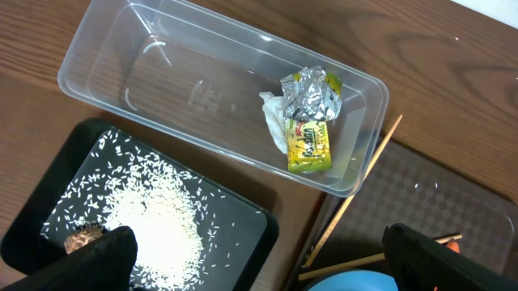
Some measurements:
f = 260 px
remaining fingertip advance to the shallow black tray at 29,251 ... 15.3 cm.
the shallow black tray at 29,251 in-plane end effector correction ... Left by 27.7 cm; down by 17.9 cm.
